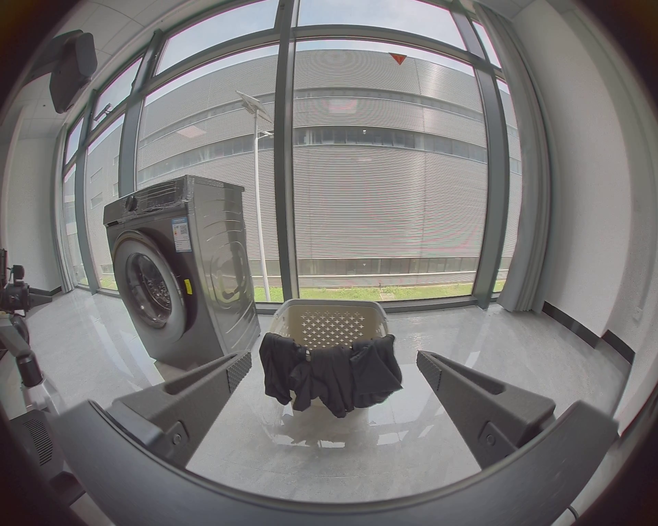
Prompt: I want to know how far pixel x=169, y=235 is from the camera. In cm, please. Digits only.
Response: 44.0

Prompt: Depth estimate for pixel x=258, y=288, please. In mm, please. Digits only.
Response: 1208

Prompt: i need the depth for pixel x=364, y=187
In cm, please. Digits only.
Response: 101.2

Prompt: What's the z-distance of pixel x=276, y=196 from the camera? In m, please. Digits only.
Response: 0.889

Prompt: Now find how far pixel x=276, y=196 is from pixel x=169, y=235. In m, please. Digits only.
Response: 0.568

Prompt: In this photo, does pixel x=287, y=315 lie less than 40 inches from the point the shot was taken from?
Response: yes

